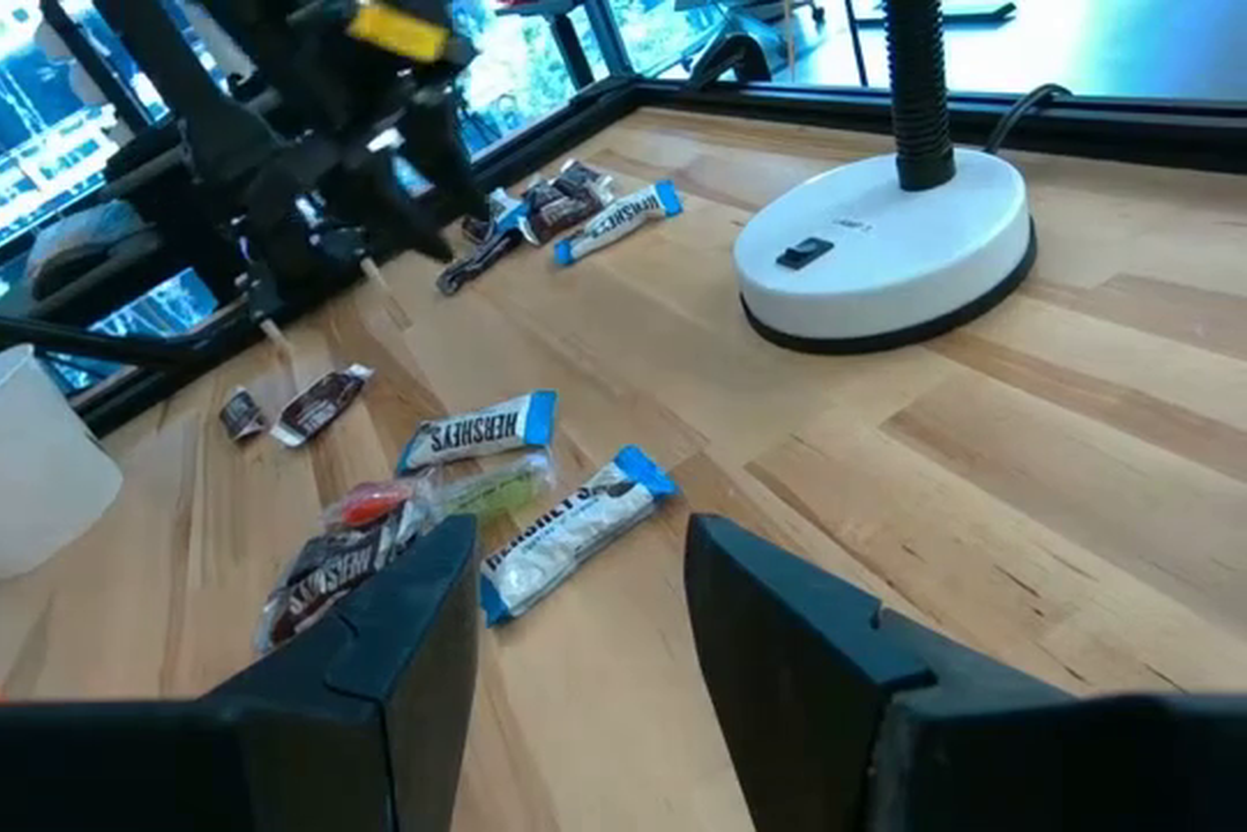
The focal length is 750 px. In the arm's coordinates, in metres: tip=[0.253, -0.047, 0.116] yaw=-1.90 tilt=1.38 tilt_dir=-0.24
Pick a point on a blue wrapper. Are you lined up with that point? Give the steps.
Blue wrapper: pixel (479, 433)
Going straight down, the gripper lands: below the image
Gap right in the image ~ -0.091 m
Gap up in the image ~ 0.236 m
Image right, in the arm's axes = (cos(yaw), sin(yaw)) = (cos(-1.90), sin(-1.90)) = (-0.323, -0.946)
Image up, in the arm's axes = (-sin(yaw), cos(yaw)) = (0.946, -0.323)
Move = gap right * image right + gap up * image up = -0.091 * (-0.323, -0.946) + 0.236 * (0.946, -0.323) = (0.253, 0.010) m
New position = tip + move = (0.253, -0.047) + (0.253, 0.010) = (0.506, -0.037) m
Length of the move = sqrt(0.253**2 + 0.010**2) = 0.253 m
Lined up (within 0.02 m)? 0.253 >= 0.02, so no
